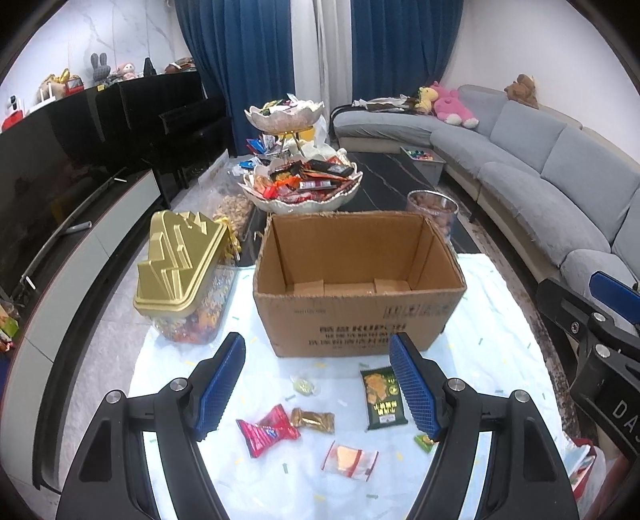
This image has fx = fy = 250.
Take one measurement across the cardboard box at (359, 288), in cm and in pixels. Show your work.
Actual size ~ 19.7 cm
Opposite edges: (357, 213), (362, 355)
Size in pixels = sqrt((362 - 357)**2 + (355 - 213)**2) = 142 px
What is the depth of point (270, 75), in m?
1.78
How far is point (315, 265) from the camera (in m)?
0.40
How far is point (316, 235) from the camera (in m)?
0.36
